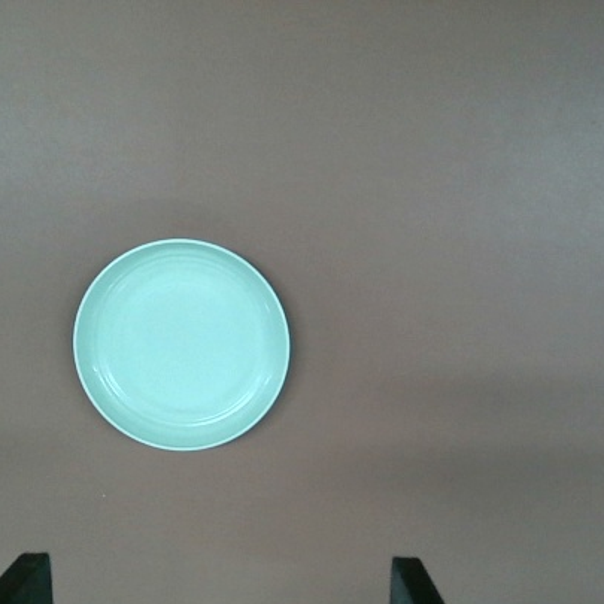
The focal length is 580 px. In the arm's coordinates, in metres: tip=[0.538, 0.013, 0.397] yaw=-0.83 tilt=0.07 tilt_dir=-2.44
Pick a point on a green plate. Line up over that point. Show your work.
Green plate: pixel (179, 345)
Where the gripper would land: (250, 348)
Gap right in the picture: about -0.067 m
Gap up in the picture: about 0.003 m
Picture right, in the arm's axes = (cos(yaw), sin(yaw)) = (cos(-0.83), sin(-0.83)) = (0.675, -0.738)
Picture up, in the arm's axes = (-sin(yaw), cos(yaw)) = (0.738, 0.675)
Move = gap right * picture right + gap up * picture up = -0.067 * (0.675, -0.738) + 0.003 * (0.738, 0.675) = (-0.043, 0.051) m
Target = tip + move = (0.538, 0.013) + (-0.043, 0.051) = (0.495, 0.064) m
Length of the move = sqrt((-0.043)^2 + 0.051^2) = 0.067 m
Lined up before moving (within 0.02 m)? 0.067 >= 0.02, so no
